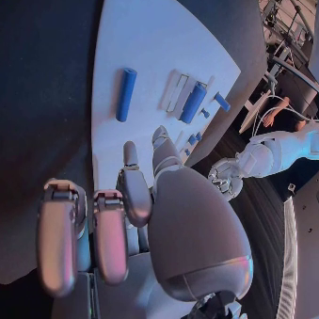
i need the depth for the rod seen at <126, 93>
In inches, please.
4.9
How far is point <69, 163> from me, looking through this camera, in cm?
14.6
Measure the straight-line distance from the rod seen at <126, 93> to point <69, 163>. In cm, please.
10.6
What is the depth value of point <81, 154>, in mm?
153
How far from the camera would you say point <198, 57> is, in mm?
177
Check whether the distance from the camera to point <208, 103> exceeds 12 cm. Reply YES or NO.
YES
